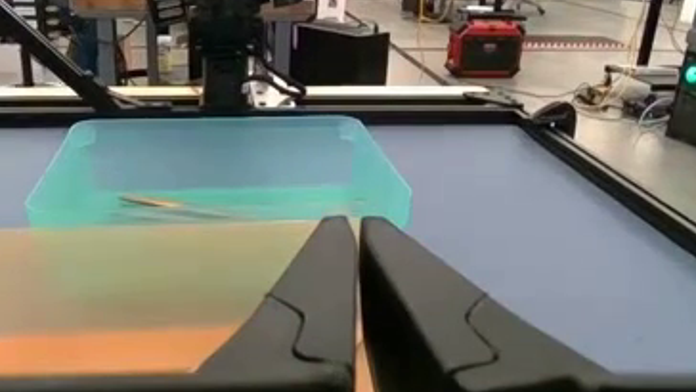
### Which one is closer to the lens, point (268,238) or point (681,94), in this image?
A) point (268,238)
B) point (681,94)
A)

### How far away does point (503,230) sit from the point where this was shot?
A) 826 millimeters
B) 534 millimeters
C) 346 millimeters
B)

### what is distance of point (174,130) to the camera
A) 311 millimeters
B) 556 millimeters
B)

### I want to know how far point (102,249) is from the camera.
A) 84 millimeters
B) 176 millimeters
C) 370 millimeters
C)

### i need the depth for point (14,339)
A) 350 millimeters
B) 205 millimeters
A)

